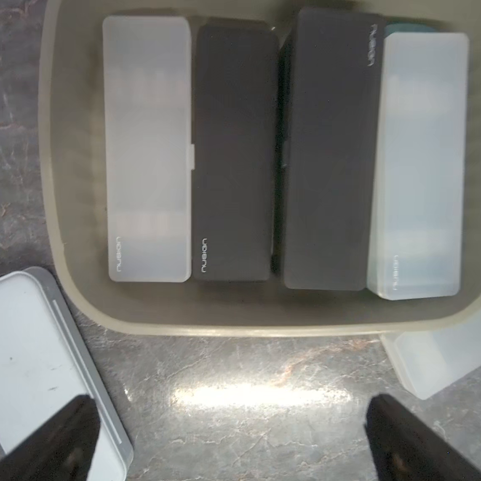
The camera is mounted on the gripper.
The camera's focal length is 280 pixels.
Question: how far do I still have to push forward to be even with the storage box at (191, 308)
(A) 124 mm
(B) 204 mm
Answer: (A)

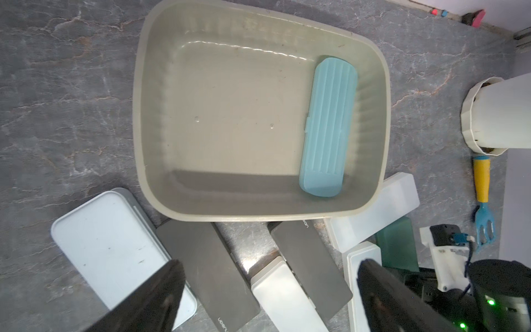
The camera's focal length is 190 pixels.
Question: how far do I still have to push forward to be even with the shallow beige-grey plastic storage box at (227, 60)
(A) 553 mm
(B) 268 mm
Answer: (B)

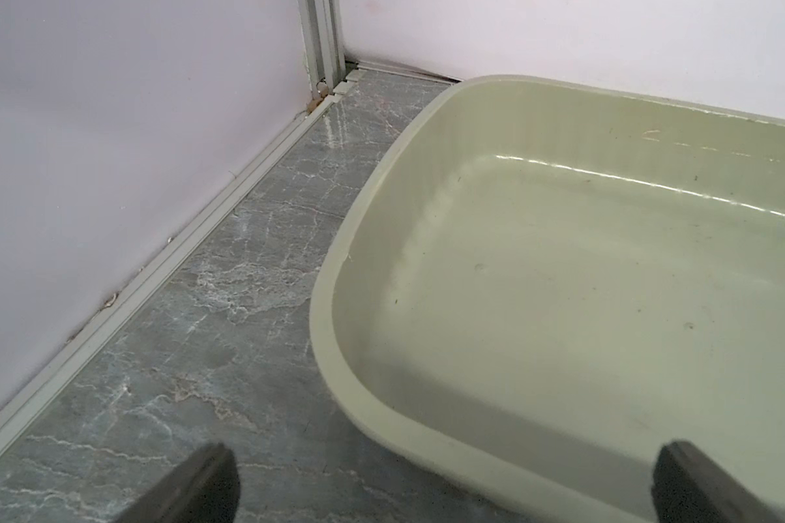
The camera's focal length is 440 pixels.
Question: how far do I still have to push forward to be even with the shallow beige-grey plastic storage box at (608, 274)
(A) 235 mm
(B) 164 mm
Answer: (B)

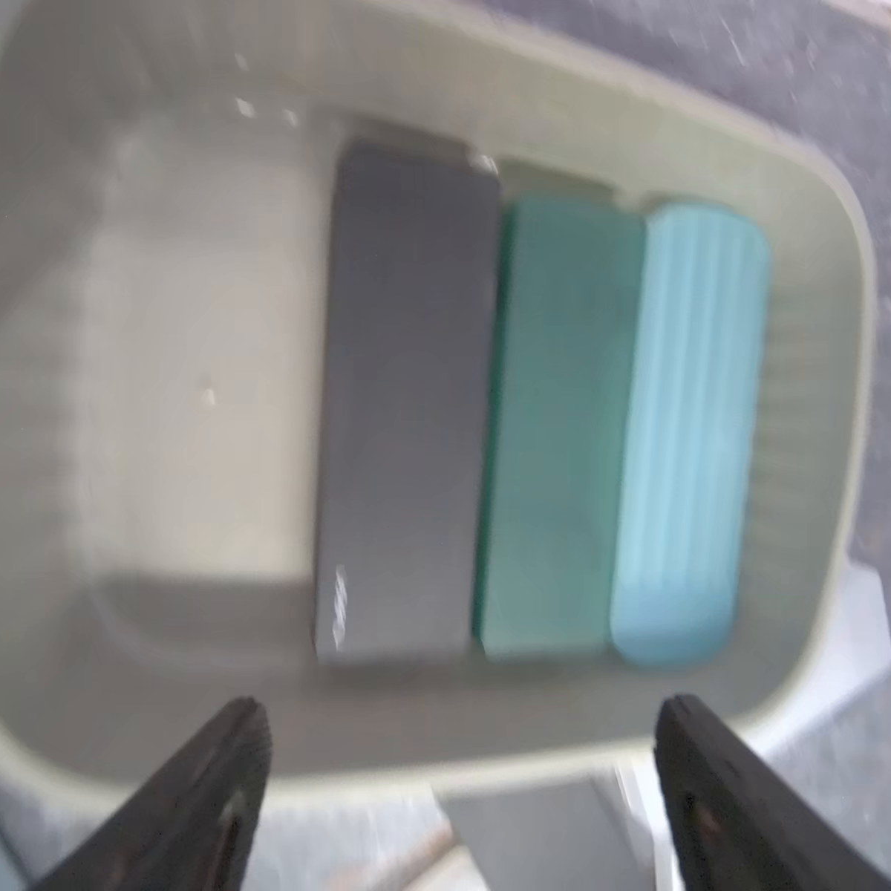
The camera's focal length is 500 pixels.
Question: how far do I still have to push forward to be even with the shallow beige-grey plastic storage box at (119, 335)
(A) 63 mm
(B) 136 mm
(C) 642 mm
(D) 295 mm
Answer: (B)

